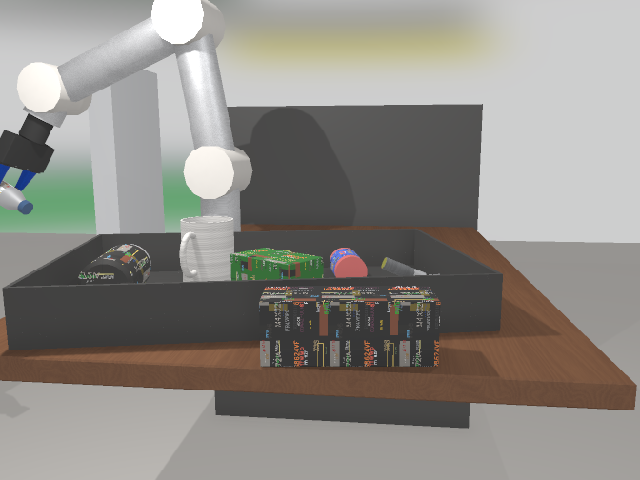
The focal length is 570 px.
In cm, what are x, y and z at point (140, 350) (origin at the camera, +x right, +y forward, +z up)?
(-21.0, 66.4, -12.9)

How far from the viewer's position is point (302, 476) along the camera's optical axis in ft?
4.90

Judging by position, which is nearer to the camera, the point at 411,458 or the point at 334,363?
the point at 334,363

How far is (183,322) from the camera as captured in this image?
26.81 inches

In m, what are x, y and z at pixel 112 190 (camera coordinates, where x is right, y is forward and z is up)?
(-1.024, 2.804, 0.247)

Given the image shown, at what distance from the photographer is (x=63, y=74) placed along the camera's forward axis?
118.9 centimetres

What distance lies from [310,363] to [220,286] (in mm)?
151

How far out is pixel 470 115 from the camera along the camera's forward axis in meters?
1.59

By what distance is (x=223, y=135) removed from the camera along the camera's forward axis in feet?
3.66

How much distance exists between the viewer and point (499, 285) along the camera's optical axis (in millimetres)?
715

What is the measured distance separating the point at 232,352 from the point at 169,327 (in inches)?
3.50

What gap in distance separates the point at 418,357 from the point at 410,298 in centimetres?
6.4

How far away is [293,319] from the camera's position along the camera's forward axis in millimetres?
602

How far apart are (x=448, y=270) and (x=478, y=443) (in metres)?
0.96

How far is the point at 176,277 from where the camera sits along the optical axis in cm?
101.4

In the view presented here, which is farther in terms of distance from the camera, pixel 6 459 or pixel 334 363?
pixel 6 459

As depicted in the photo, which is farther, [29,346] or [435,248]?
[435,248]
